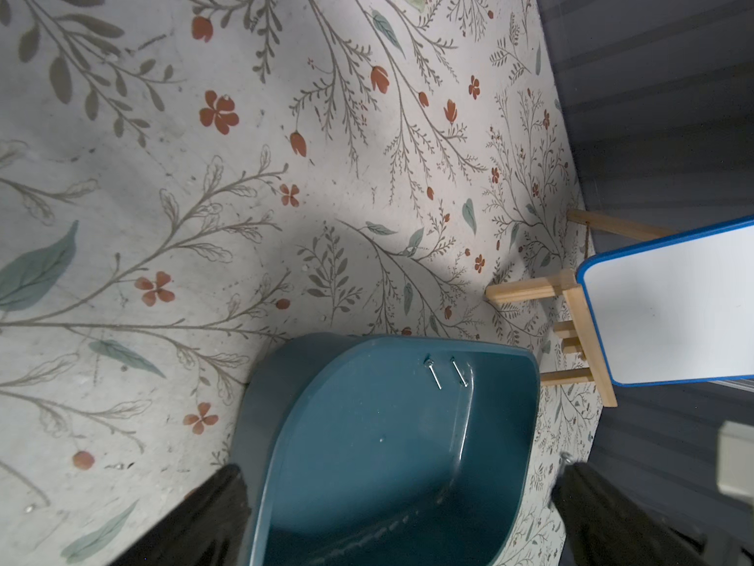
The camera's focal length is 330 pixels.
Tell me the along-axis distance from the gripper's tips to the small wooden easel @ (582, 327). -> About 7.5 in.
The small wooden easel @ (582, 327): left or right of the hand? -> right
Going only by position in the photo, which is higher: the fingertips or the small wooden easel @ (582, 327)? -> The small wooden easel @ (582, 327).
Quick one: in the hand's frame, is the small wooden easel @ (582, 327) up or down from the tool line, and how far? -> 2.9 in down.
